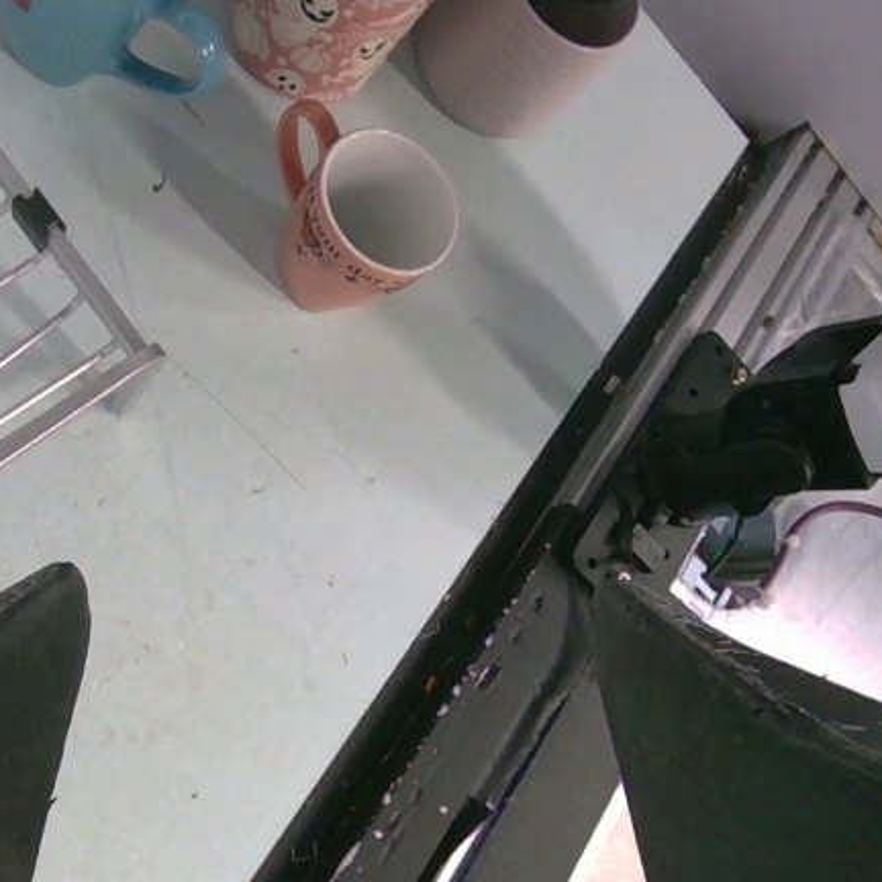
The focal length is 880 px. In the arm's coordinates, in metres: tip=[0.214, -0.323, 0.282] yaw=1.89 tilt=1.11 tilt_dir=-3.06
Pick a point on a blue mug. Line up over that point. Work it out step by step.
Blue mug: at (41, 39)
Going straight down, the gripper lands at: (89, 632)
Error right in the image: about -0.039 m
Error up in the image: about 0.253 m
Image right, in the arm's axes = (cos(yaw), sin(yaw)) = (cos(1.89), sin(1.89)) = (-0.314, 0.949)
Image up, in the arm's axes = (-sin(yaw), cos(yaw)) = (-0.949, -0.314)
Move = error right * image right + error up * image up = -0.039 * (-0.314, 0.949) + 0.253 * (-0.949, -0.314) = (-0.228, -0.116) m
New position = tip + move = (0.214, -0.323) + (-0.228, -0.116) = (-0.014, -0.439) m
Length of the move = sqrt((-0.228)^2 + (-0.116)^2) = 0.256 m
Lined up before moving (within 0.02 m)? 0.256 >= 0.02, so no
